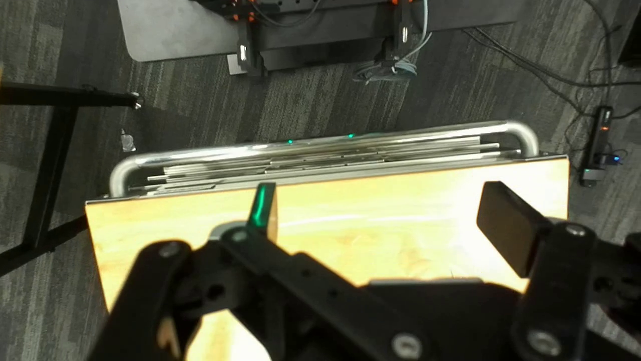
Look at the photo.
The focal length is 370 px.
Along the viewing direction, how far away is the spot at (196, 182)?
Answer: 578 millimetres
quick q: the spot at (566, 37) under 600 millimetres from the cam? Yes or no?
Answer: no
Which one is farther, camera-wise: the spot at (278, 67) or the spot at (367, 17)?
Answer: the spot at (278, 67)
Range to the spot at (381, 254)?
Answer: 575 millimetres
Distance of the spot at (96, 216) from camera < 300 millimetres? Yes or no?
Answer: no
